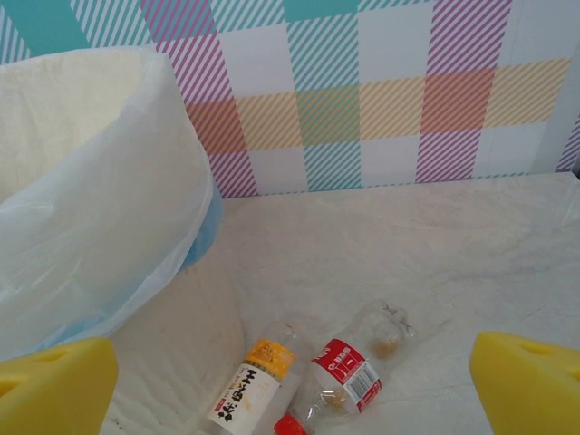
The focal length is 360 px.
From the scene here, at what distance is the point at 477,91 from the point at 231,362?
462 millimetres

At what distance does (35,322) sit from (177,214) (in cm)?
8.1

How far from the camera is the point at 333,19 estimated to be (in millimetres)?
432

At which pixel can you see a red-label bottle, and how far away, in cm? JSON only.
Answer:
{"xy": [349, 371], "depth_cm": 30.4}

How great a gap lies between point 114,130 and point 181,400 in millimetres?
219

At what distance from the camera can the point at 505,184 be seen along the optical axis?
533mm

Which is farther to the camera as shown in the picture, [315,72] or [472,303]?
[315,72]

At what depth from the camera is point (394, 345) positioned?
14.03 inches

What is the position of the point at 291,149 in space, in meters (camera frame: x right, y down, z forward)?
(0.009, -0.109, 0.558)

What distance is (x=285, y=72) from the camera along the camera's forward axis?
18.89 inches

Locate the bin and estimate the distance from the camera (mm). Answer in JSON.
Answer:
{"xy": [90, 181], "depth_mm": 150}

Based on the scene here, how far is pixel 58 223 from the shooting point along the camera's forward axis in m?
0.14

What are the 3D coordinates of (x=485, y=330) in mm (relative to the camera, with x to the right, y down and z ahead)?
(213, 119, 377)

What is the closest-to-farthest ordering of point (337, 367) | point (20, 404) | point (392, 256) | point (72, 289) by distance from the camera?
point (20, 404)
point (72, 289)
point (337, 367)
point (392, 256)

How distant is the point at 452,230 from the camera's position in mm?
482

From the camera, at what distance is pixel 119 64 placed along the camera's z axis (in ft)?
0.94

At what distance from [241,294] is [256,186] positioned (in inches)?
8.48

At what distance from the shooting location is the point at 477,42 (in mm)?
439

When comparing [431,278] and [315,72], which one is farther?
[315,72]
